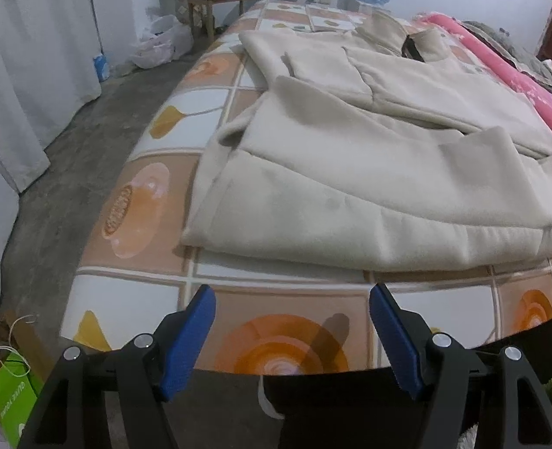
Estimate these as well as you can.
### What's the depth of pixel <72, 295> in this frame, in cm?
13.3

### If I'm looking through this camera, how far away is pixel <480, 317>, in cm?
12.6

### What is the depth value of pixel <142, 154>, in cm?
19.0

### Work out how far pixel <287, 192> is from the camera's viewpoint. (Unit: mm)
144

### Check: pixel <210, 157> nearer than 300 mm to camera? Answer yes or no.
Yes.

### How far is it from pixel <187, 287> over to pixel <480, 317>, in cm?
17.9

